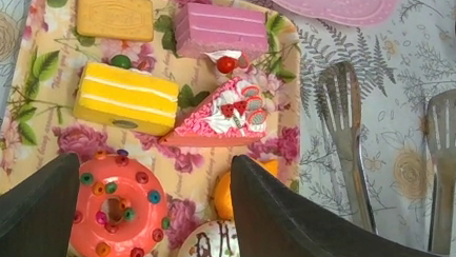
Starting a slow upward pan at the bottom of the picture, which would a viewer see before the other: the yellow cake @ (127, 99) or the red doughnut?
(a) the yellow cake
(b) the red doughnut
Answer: (b)
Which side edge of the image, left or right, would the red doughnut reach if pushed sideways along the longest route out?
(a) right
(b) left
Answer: (a)
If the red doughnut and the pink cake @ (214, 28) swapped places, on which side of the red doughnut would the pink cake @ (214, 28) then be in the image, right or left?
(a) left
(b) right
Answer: (a)
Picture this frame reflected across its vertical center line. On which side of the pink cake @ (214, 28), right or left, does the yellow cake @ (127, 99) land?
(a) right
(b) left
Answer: (a)
